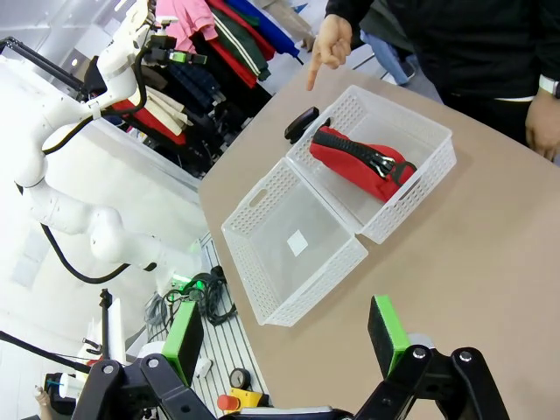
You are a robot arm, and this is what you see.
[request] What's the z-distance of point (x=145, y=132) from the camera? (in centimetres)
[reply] 215.5 centimetres
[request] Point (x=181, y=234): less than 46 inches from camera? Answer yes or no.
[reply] No
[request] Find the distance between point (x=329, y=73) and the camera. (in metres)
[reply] 0.854 metres
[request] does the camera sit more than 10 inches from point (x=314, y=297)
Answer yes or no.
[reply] Yes
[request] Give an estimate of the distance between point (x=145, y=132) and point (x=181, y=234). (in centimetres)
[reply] 80.8 centimetres
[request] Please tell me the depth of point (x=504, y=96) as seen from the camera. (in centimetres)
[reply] 46.4 centimetres
